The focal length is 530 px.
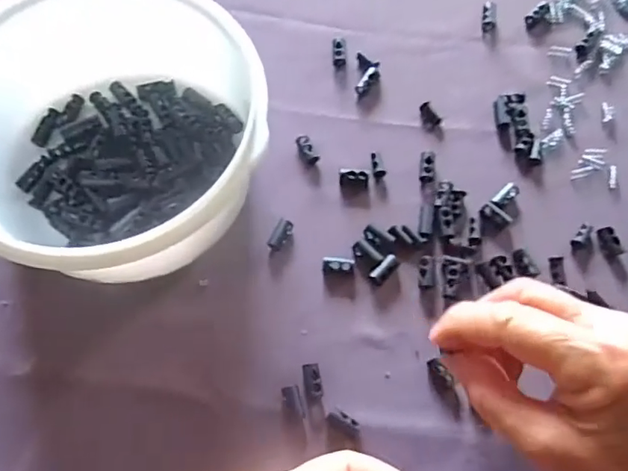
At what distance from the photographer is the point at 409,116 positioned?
345 mm

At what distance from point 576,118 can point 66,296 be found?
32.9cm

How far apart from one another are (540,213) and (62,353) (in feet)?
0.946

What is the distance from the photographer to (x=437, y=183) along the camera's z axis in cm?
32.7

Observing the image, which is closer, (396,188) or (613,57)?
(396,188)

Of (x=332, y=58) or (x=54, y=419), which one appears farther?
(x=332, y=58)

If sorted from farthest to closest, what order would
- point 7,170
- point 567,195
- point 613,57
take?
point 613,57 > point 567,195 > point 7,170

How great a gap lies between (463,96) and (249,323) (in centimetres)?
20.1

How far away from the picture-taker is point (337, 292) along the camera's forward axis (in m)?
0.305

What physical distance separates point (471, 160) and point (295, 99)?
4.64 inches

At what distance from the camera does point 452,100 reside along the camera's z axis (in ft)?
1.148

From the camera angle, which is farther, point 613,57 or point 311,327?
point 613,57

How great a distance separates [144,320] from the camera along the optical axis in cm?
28.8

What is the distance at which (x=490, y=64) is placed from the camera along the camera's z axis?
36.2 centimetres

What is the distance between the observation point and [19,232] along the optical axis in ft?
0.968

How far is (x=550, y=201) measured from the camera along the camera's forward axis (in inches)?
13.01

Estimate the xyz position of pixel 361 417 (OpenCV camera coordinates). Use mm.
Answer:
(25, 97, 281)

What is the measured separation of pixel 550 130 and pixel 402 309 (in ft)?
0.500

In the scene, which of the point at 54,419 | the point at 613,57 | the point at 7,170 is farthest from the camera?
the point at 613,57

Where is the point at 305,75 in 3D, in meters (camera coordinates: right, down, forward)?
(-0.006, -0.104, 0.352)

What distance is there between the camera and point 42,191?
0.307 meters

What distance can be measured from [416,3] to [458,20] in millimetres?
32

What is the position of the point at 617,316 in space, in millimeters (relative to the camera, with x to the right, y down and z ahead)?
(121, 33, 217)
